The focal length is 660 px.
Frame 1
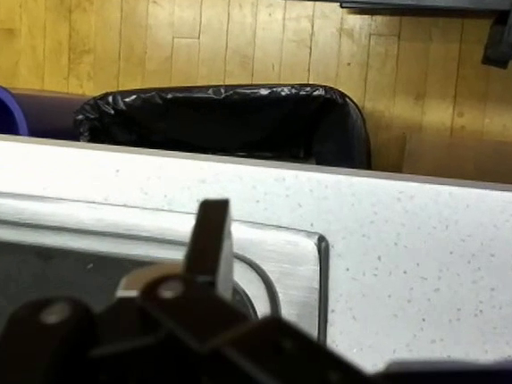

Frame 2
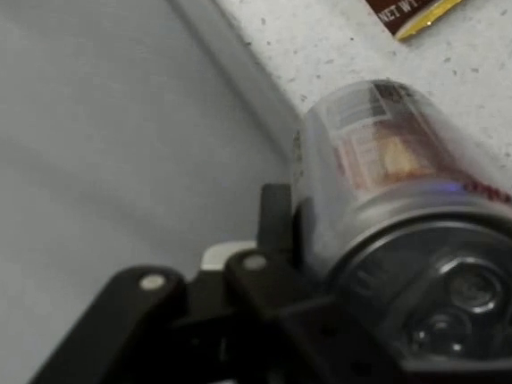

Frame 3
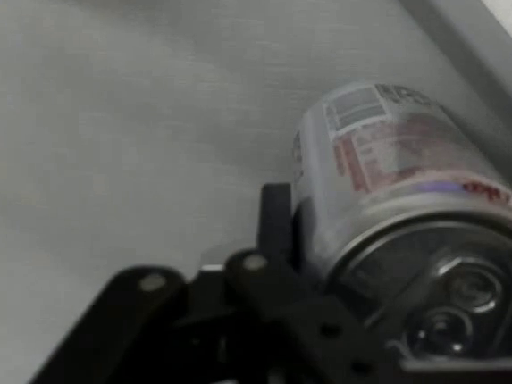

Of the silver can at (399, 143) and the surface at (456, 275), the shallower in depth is the surface at (456, 275).
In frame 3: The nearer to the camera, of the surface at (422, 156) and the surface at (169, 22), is the surface at (422, 156).
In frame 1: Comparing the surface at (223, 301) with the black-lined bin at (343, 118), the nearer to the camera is the surface at (223, 301).
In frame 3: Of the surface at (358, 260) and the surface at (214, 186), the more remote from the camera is the surface at (214, 186).
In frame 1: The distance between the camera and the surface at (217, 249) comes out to 5.2 inches.
